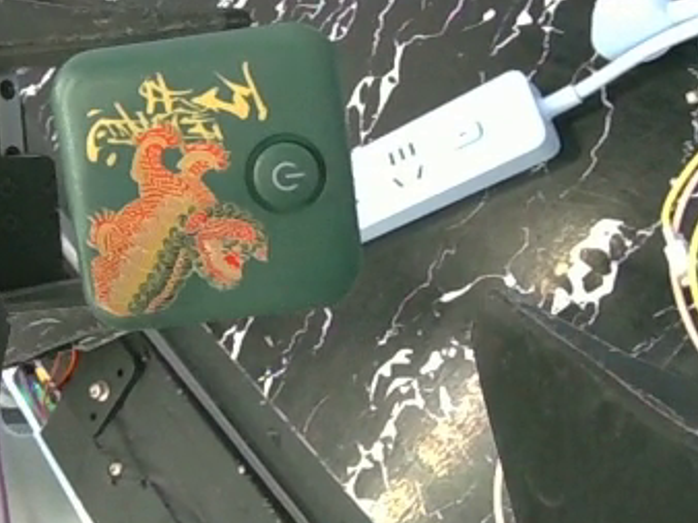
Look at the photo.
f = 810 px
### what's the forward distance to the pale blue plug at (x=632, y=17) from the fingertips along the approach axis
0.218 m.

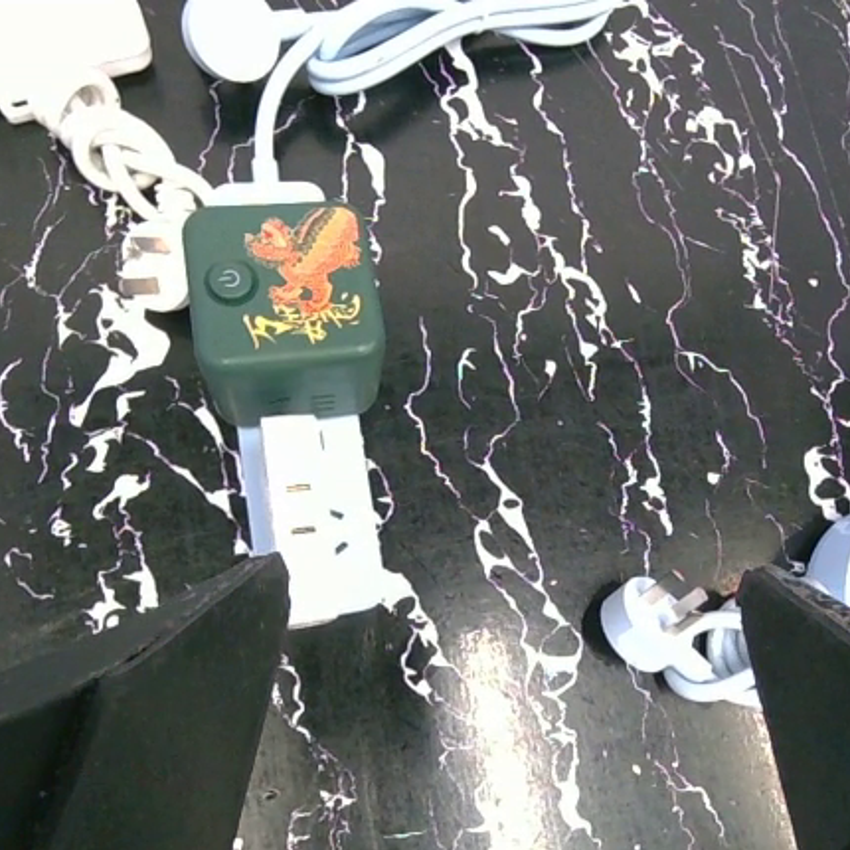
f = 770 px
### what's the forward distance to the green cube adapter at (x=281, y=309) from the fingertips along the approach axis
0.109 m.

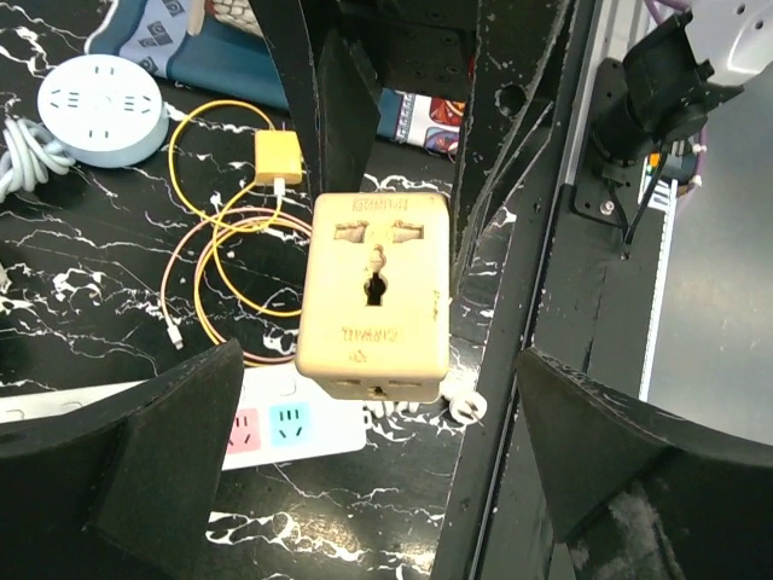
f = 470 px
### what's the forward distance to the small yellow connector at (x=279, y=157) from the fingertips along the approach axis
0.296 m.

